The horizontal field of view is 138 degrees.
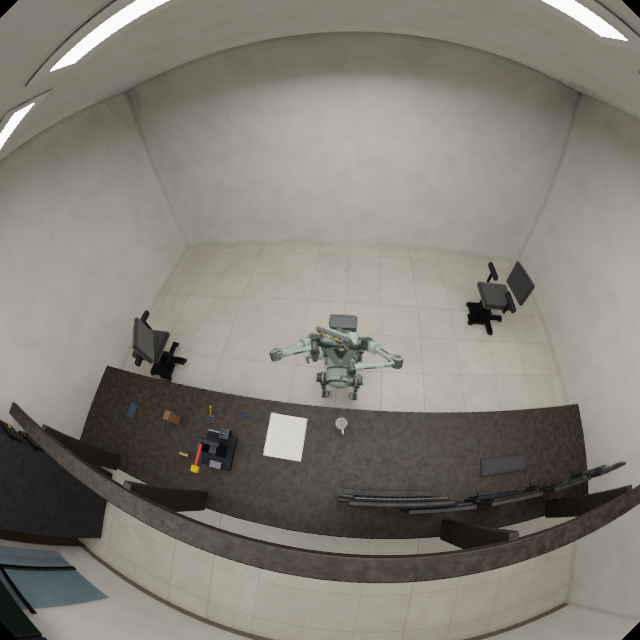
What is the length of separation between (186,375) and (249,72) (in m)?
3.976

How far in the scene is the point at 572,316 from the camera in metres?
2.424

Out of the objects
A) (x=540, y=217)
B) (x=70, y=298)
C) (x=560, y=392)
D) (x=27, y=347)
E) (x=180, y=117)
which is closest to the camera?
(x=27, y=347)

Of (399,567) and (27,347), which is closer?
(399,567)

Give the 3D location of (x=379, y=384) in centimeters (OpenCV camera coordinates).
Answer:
(66.9, 72.5, 287.2)

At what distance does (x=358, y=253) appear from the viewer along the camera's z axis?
4.180 meters

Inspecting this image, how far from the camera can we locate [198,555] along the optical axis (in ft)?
5.856

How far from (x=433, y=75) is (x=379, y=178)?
167.9 cm

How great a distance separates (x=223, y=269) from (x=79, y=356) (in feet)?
8.810

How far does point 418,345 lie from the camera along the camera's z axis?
3119 millimetres

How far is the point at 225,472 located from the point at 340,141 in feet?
12.606

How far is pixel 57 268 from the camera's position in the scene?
6.499 ft

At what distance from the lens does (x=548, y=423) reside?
1633mm

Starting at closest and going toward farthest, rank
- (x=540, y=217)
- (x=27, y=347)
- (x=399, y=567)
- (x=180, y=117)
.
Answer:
1. (x=399, y=567)
2. (x=27, y=347)
3. (x=180, y=117)
4. (x=540, y=217)

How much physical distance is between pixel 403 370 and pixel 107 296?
159.92 inches

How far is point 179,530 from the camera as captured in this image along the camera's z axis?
760 millimetres

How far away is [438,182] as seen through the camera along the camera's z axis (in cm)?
315.7

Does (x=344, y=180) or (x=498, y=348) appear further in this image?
(x=344, y=180)

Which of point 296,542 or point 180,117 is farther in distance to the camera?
point 180,117

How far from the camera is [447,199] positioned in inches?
131.59

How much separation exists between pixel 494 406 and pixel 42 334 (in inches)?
209.80

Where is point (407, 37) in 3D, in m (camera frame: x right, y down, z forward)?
(0.977, -3.155, 1.617)

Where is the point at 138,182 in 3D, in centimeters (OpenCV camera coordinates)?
(-284.3, -215.4, 307.8)
